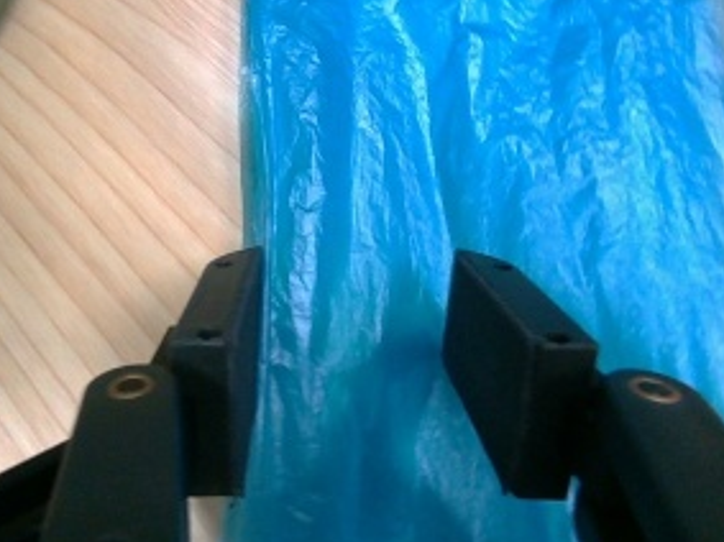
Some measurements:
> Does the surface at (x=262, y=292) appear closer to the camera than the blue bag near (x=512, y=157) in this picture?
Yes
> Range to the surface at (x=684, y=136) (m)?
0.134 metres
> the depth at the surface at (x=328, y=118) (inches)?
4.8 inches
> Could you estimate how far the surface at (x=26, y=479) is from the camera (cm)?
5.8 centimetres
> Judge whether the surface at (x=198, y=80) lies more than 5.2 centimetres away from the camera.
Yes
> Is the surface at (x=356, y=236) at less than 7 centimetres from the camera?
No
